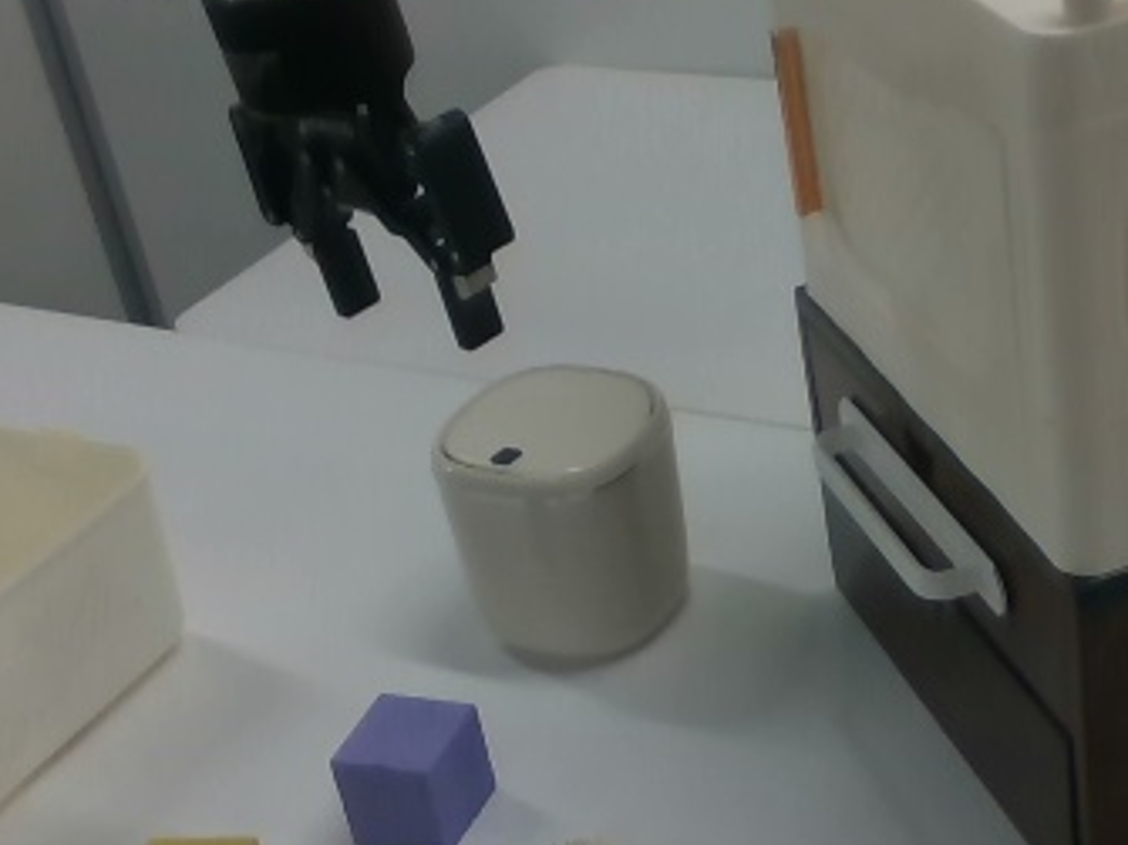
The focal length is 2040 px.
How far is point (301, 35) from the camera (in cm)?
80.9
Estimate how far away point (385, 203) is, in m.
0.849
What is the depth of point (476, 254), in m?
0.839
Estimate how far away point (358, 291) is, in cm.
94.2
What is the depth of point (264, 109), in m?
0.831
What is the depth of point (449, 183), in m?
0.826
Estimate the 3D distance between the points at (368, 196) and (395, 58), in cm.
5.8
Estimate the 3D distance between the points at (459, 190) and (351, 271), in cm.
12.7
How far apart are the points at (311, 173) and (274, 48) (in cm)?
7.2
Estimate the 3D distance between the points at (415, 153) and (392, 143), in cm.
2.3
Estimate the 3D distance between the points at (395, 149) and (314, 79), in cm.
4.3
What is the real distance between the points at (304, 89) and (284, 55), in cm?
1.5
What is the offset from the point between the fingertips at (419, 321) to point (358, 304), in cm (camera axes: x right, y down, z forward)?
-3.3, -1.1, 2.6
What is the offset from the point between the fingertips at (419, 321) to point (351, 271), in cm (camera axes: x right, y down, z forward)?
-3.4, -2.5, 2.0
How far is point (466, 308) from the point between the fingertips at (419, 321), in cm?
5.5
